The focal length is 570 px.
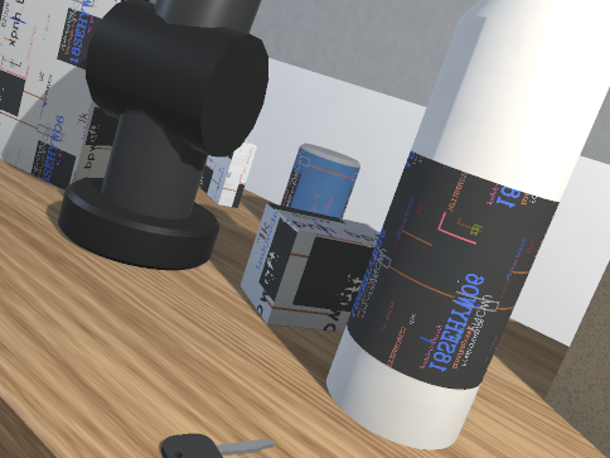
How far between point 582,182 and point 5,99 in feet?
2.269

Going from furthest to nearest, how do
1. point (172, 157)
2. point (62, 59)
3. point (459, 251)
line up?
point (62, 59) → point (172, 157) → point (459, 251)

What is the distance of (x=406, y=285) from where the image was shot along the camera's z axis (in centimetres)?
31.2

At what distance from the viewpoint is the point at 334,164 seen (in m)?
0.614

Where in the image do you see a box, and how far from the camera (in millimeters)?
(228,176), 698 millimeters

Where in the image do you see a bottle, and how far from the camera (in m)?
(480,187), 0.290 m

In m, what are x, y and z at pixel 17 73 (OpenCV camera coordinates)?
(-0.293, -0.158, 0.570)

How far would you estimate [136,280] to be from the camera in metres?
0.416

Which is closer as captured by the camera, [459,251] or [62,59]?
[459,251]

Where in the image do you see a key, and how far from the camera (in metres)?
(203, 454), 0.257 metres

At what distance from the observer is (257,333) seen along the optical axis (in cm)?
39.8

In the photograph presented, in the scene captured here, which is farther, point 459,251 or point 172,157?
point 172,157

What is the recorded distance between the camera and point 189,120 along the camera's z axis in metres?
0.416

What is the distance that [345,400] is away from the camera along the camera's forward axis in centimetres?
33.7

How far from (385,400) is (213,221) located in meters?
0.242

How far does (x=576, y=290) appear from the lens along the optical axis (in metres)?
0.745

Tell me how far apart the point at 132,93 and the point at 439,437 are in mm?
319

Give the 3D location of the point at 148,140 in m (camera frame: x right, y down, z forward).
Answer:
(-0.122, -0.069, 0.439)

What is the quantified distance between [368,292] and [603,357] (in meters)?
0.200

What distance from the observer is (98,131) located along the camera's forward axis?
0.562 meters
